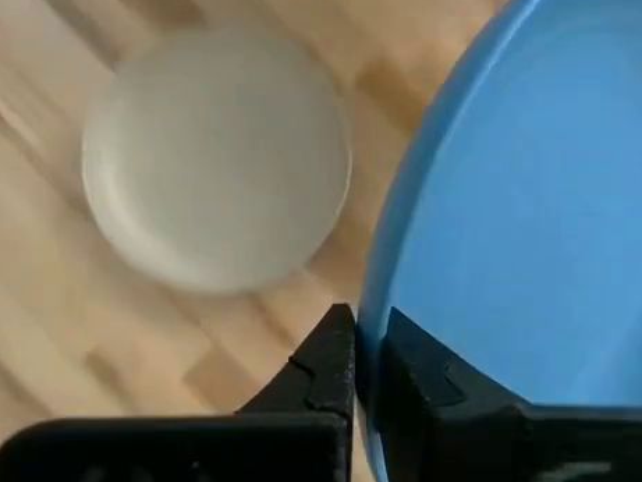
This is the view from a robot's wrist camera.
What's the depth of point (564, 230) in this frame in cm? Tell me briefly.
About 15.6 cm.
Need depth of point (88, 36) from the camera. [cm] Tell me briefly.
The depth is 37.0 cm.
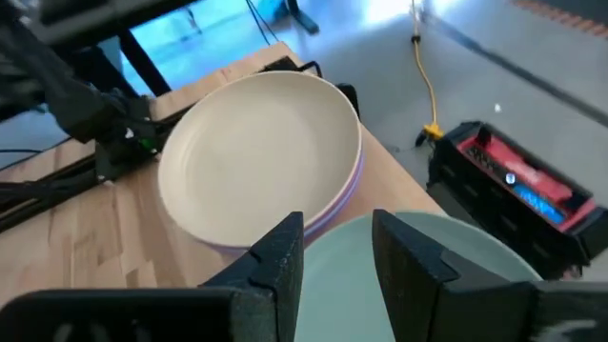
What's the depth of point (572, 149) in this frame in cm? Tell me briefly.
About 132.5 cm.
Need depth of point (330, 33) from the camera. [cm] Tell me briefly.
The depth is 221.0 cm.
